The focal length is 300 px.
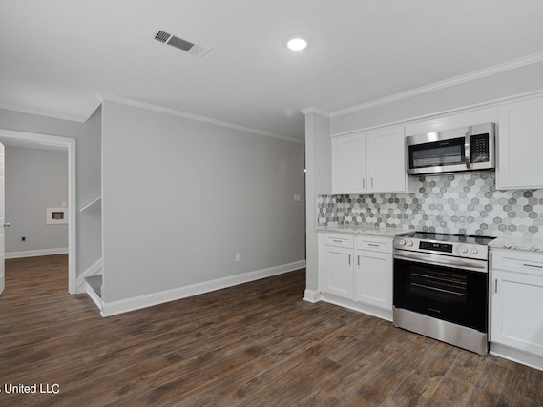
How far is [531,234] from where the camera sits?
2708mm

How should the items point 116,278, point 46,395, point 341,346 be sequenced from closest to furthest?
1. point 46,395
2. point 341,346
3. point 116,278

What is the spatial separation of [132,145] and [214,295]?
2.23m

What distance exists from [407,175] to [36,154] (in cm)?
821

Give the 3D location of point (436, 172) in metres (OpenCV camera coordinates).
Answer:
(1.73, -0.32, 3.09)

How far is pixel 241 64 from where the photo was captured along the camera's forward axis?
8.92 feet

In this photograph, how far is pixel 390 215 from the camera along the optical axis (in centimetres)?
379

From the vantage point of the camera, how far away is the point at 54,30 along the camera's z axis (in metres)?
2.21

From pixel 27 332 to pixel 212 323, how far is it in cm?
183

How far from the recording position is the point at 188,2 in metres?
1.90

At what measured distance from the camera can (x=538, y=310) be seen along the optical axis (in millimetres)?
2220

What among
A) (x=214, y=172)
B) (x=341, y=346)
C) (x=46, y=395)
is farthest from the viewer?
(x=214, y=172)

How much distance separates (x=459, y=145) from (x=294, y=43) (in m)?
1.89

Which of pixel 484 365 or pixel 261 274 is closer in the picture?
pixel 484 365

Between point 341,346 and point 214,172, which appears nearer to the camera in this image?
point 341,346

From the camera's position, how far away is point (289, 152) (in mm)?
5597

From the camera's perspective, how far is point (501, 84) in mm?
2655

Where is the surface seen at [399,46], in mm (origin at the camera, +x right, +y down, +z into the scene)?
(1022, -1256, 2367)

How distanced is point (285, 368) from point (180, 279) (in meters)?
2.23

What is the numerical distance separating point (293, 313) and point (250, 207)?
78.4 inches

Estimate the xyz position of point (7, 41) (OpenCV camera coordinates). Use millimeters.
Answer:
(-2018, -1240, 2372)

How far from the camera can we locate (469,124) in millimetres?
2861

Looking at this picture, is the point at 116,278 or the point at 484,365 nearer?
the point at 484,365
